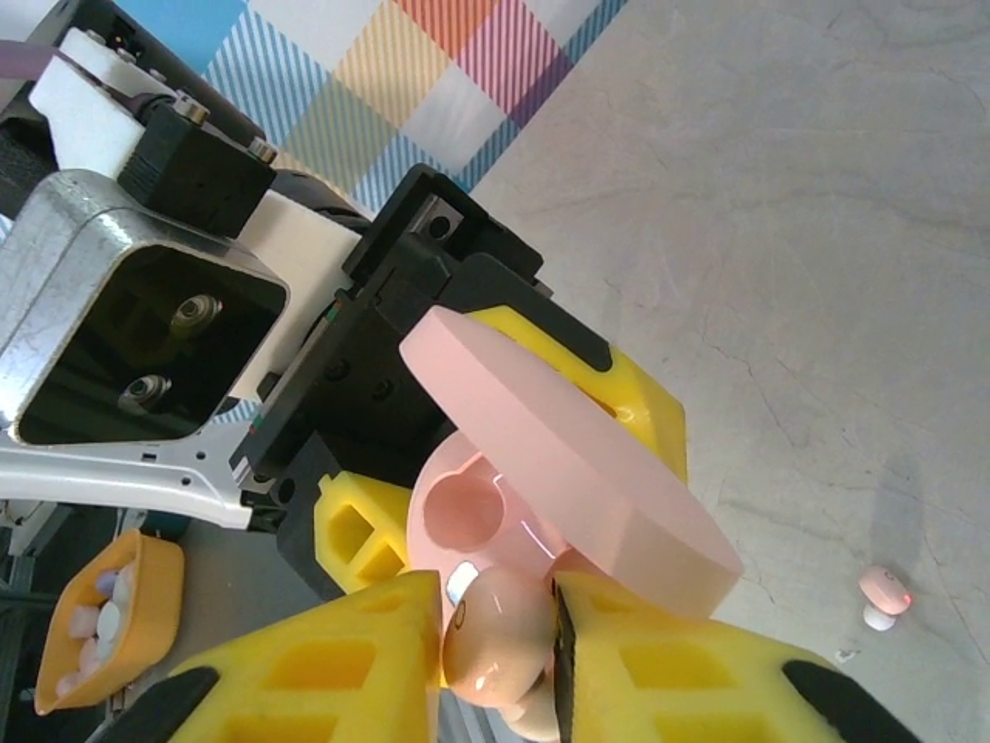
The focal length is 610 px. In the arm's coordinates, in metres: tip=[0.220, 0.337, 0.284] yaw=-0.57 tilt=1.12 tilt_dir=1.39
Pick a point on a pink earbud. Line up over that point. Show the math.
Pink earbud: at (498, 627)
Spot straight below the gripper: (497, 603)
Gap right in the picture: about 0.006 m
Gap up in the picture: about -0.004 m
Picture right, in the arm's axes = (cos(yaw), sin(yaw)) = (cos(-0.57), sin(-0.57)) = (0.842, -0.540)
Picture up, in the arm's axes = (-sin(yaw), cos(yaw)) = (0.540, 0.842)
Move = gap right * picture right + gap up * picture up = 0.006 * (0.842, -0.540) + (-0.004) * (0.540, 0.842) = (0.003, -0.007) m
New position = tip + move = (0.220, 0.337) + (0.003, -0.007) = (0.223, 0.330) m
Length of the move = sqrt(0.003^2 + (-0.007)^2) = 0.008 m
Lined up before the move (within 0.02 m)? 0.008 < 0.02, so yes
